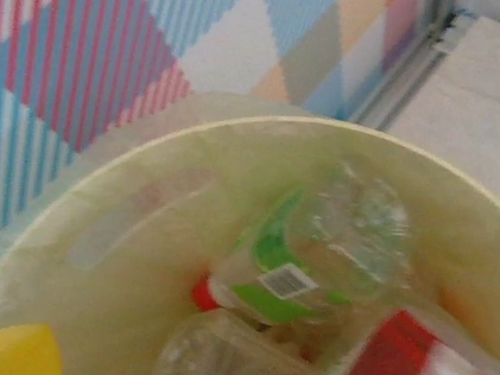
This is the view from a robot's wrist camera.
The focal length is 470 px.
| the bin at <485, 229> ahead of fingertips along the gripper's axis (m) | 0.100 |
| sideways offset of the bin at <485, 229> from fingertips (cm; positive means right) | 8.4 |
